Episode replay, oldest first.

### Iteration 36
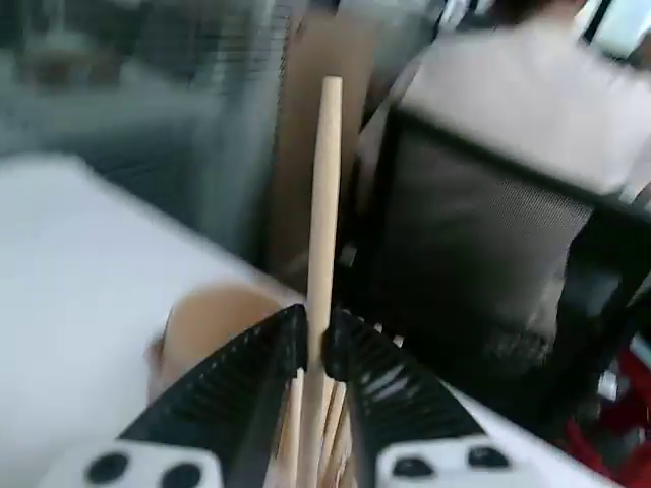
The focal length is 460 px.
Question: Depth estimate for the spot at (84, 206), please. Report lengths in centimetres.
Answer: 62.3

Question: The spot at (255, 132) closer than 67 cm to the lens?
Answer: No


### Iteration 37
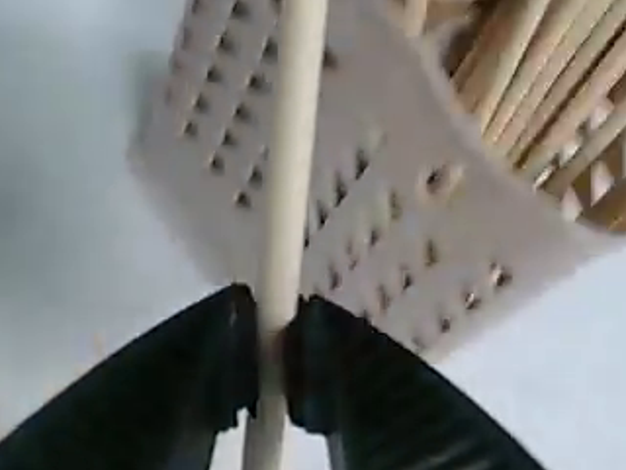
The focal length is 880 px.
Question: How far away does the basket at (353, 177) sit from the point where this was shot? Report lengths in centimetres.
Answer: 25.7

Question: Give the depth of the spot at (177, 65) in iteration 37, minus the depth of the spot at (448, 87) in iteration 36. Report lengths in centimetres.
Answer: -44.6

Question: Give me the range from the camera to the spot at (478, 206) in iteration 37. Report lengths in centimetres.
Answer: 22.3

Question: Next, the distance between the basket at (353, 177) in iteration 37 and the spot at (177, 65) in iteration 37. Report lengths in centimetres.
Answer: 8.3

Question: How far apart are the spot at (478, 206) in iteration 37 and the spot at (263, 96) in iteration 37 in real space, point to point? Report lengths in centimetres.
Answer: 8.2

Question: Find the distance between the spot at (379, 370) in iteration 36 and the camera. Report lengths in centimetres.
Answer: 10.1

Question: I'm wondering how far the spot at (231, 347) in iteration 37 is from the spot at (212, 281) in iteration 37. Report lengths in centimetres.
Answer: 21.4

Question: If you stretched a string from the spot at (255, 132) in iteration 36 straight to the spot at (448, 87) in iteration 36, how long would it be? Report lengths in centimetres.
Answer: 56.3

